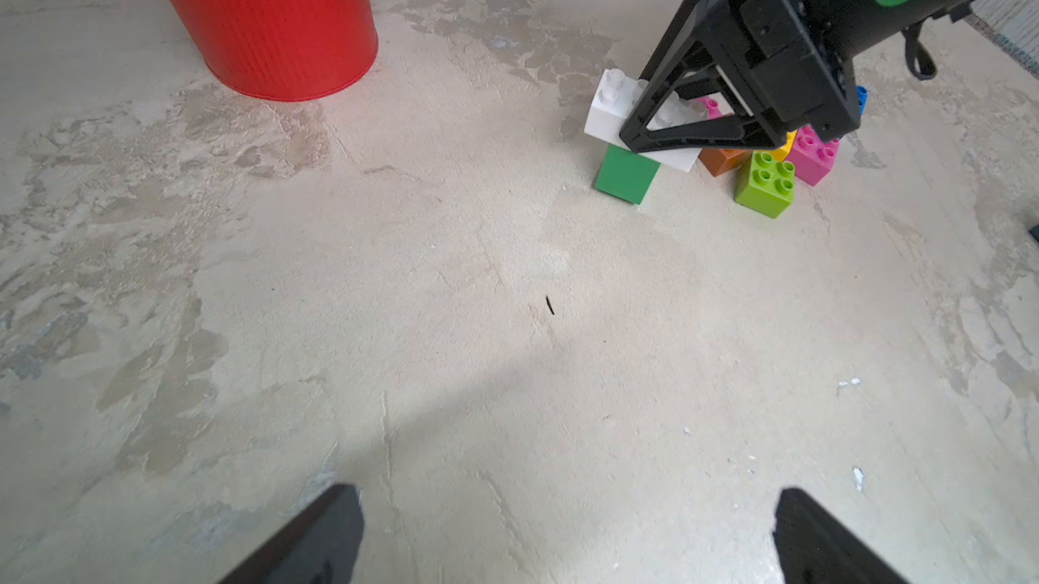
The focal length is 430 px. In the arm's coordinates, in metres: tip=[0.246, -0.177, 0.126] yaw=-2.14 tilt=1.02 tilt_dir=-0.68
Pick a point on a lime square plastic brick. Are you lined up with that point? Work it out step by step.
Lime square plastic brick: at (765, 184)
Where the gripper would land if lowered vertically: (531, 526)
Offset right in the image ≈ 0.145 m
Offset up in the image ≈ 0.187 m
Image right, in the arm's axes = (cos(yaw), sin(yaw)) = (cos(-2.14), sin(-2.14)) = (-0.539, -0.842)
Image up, in the arm's axes = (-sin(yaw), cos(yaw)) = (0.842, -0.539)
Move = offset right × image right + offset up × image up = 0.145 × (-0.539, -0.842) + 0.187 × (0.842, -0.539) = (0.079, -0.223) m
Target = tip + move = (0.246, -0.177) + (0.079, -0.223) = (0.325, -0.400) m
Length of the move = √(0.079² + (-0.223)²) = 0.237 m
Lined up (within 0.02 m)? 0.237 ≥ 0.02, so no
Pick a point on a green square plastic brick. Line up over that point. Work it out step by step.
Green square plastic brick: at (626, 176)
Where the gripper would land if lowered vertically: (531, 526)
Offset right in the image ≈ 0.048 m
Offset up in the image ≈ 0.176 m
Image right, in the arm's axes = (cos(yaw), sin(yaw)) = (cos(-2.14), sin(-2.14)) = (-0.539, -0.842)
Image up, in the arm's axes = (-sin(yaw), cos(yaw)) = (0.842, -0.539)
Move = offset right × image right + offset up × image up = 0.048 × (-0.539, -0.842) + 0.176 × (0.842, -0.539) = (0.122, -0.135) m
Target = tip + move = (0.246, -0.177) + (0.122, -0.135) = (0.368, -0.312) m
Length of the move = √(0.122² + (-0.135)²) = 0.182 m
Lined up before the move (within 0.02 m)? 0.182 ≥ 0.02, so no
